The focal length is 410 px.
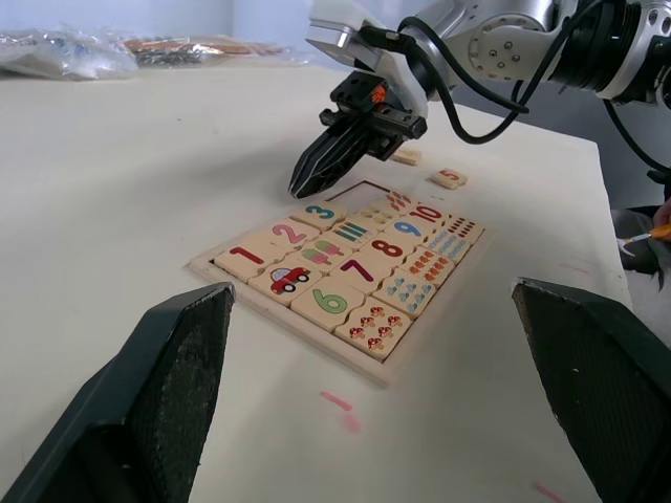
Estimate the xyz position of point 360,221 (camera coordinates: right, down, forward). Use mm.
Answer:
(18, -20, 300)

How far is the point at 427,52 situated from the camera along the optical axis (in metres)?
0.299

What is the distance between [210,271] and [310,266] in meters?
0.057

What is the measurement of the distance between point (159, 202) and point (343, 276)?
141mm

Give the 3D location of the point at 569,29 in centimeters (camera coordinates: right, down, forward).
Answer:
(15.6, -14.5, 27.1)

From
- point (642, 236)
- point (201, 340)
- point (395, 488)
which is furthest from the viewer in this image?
point (642, 236)

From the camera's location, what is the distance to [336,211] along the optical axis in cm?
30.5

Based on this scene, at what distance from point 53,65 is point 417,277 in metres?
0.491

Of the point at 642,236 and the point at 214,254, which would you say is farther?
the point at 642,236

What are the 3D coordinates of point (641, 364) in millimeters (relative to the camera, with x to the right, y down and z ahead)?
(47, 18, 62)

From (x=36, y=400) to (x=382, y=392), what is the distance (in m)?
0.133

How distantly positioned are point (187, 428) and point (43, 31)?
584 millimetres

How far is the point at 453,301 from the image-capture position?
0.799 feet

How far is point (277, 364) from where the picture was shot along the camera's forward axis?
0.182m

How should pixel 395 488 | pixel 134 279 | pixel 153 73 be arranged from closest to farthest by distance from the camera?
pixel 395 488 → pixel 134 279 → pixel 153 73

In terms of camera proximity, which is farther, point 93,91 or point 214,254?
point 93,91

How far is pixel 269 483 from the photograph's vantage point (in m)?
0.138

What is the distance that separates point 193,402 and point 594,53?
332 millimetres

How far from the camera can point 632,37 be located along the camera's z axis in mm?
271

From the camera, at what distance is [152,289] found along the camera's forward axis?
0.686 ft

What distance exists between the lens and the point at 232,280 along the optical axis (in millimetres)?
224

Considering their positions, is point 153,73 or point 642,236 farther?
point 642,236

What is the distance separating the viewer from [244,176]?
340 millimetres
